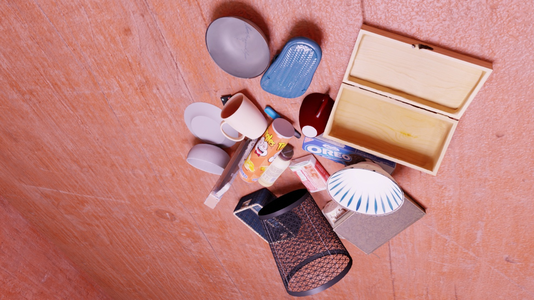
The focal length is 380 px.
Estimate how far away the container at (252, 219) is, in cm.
127.6
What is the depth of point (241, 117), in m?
0.934
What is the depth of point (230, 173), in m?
1.002
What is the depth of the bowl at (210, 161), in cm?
114.8
